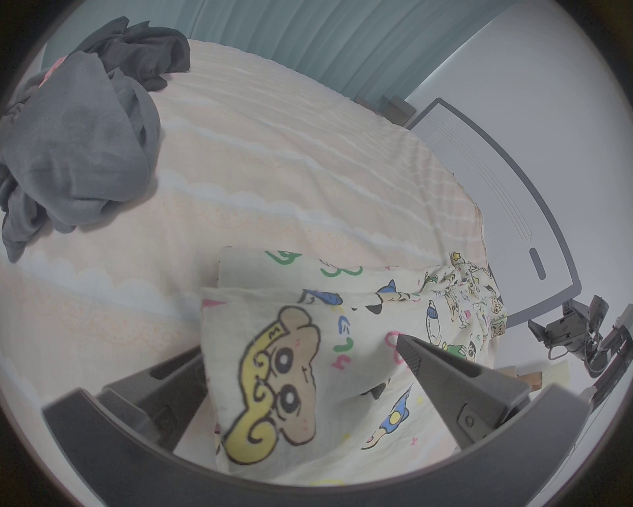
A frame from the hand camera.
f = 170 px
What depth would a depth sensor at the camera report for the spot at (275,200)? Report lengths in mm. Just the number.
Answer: 128
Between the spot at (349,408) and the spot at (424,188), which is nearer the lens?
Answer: spot at (349,408)
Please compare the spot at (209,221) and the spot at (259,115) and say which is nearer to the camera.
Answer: spot at (209,221)
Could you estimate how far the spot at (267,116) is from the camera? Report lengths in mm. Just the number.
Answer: 195
